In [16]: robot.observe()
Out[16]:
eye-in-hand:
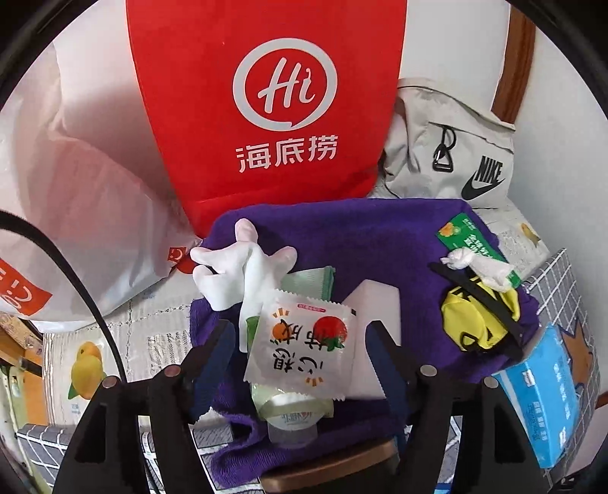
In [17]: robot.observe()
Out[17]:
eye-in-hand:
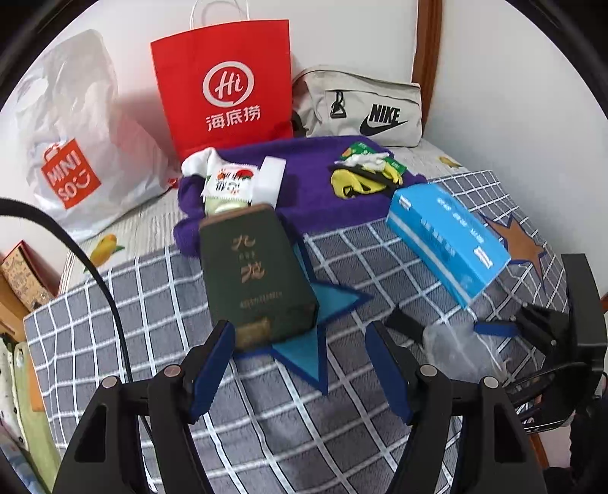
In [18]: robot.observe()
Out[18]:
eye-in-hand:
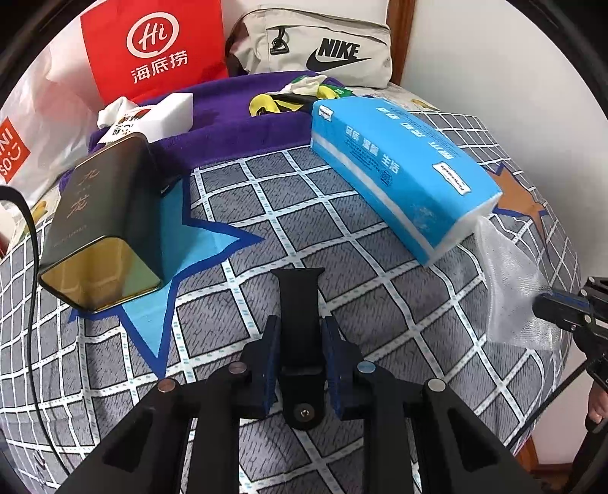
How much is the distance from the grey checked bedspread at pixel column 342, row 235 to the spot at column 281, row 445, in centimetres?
13.7 cm.

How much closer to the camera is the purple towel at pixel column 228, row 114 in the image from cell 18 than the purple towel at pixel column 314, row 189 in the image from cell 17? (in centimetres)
8.4 cm.

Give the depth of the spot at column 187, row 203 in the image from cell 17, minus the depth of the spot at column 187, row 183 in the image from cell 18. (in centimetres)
9.1 cm.

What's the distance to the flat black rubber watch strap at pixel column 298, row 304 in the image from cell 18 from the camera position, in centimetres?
13.0 cm.

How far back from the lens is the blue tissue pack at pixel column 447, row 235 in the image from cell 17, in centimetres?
21.3 cm.

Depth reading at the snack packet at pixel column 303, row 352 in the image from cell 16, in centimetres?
13.6 cm.

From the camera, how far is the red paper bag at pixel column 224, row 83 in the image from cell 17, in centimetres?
28.1 cm.

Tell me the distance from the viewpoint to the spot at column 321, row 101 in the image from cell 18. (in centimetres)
16.5 cm.

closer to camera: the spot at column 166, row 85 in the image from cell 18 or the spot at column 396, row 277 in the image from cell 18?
The spot at column 396, row 277 in the image from cell 18.

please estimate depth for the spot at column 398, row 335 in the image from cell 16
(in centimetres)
14.1 cm.

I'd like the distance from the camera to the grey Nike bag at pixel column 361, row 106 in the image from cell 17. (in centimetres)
38.5 cm.

